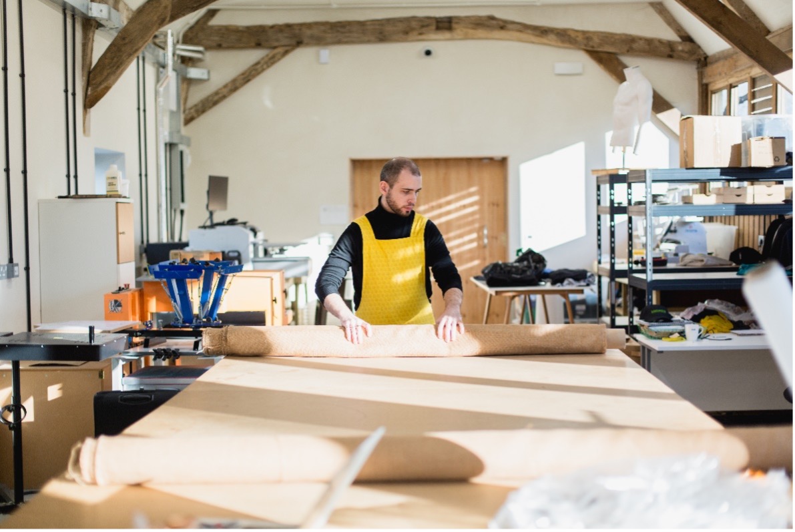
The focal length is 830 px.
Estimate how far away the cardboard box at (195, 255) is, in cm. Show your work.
Edges: (169, 255), (222, 255)
Physical size ≈ 37.4 cm
Size in the image = 222 - 169 = 53 px
Depth = focal length · physical size / size in the image = 830 · 37.4 / 53 = 585.7 cm
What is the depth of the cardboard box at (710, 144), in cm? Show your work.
Edges: (679, 140), (742, 140)
Physical size ≈ 34.7 cm
Size in the image = 742 - 679 = 63 px
Depth = focal length · physical size / size in the image = 830 · 34.7 / 63 = 457.2 cm
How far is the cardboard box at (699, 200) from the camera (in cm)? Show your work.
Edges: (682, 199), (716, 199)
Physical size ≈ 19.6 cm
Size in the image = 716 - 682 = 34 px
Depth = focal length · physical size / size in the image = 830 · 19.6 / 34 = 478.5 cm
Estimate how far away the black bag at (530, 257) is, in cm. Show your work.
Edges: (514, 260), (546, 265)
Physical size ≈ 25.2 cm
Size in the image = √((546 - 514)² + (265 - 260)²) = 32 px
Depth = focal length · physical size / size in the image = 830 · 25.2 / 32 = 653.6 cm
